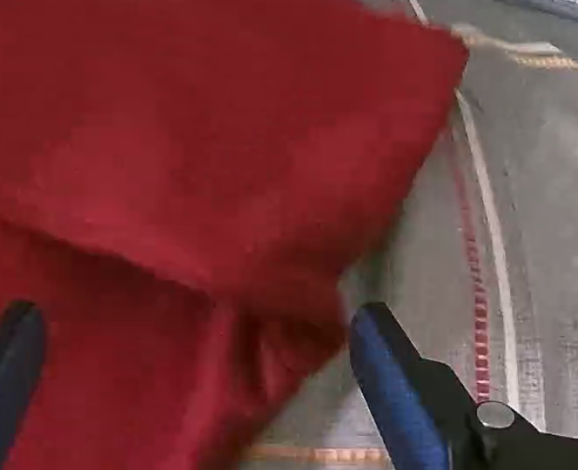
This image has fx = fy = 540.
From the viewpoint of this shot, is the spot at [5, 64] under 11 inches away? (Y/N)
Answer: Y.
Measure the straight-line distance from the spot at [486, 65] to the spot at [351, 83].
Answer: roughly 3.4 inches
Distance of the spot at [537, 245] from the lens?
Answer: Estimated at 6.3 inches.
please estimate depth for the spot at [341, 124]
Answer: It's 6.0 inches away.
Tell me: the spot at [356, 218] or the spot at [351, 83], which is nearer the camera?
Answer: The spot at [356, 218] is nearer the lens.
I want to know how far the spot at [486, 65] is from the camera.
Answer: Roughly 8.4 inches.
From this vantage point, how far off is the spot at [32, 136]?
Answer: Around 6.0 inches.
